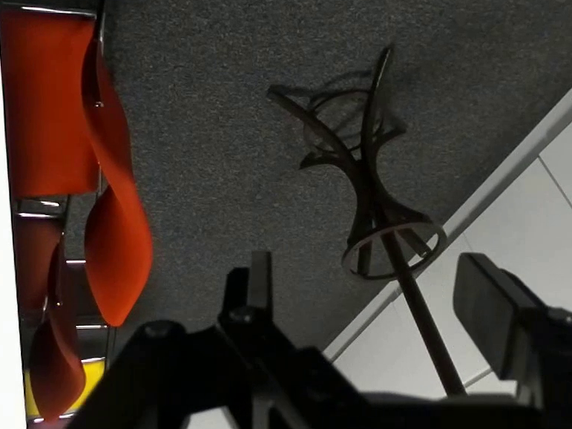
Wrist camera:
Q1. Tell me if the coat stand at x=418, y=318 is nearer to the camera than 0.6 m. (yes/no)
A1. No

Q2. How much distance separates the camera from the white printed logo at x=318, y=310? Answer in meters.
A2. No white printed logo visible

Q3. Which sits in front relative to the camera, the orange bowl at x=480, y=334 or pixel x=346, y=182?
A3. Not visible

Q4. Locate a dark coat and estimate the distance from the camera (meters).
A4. Not in frame

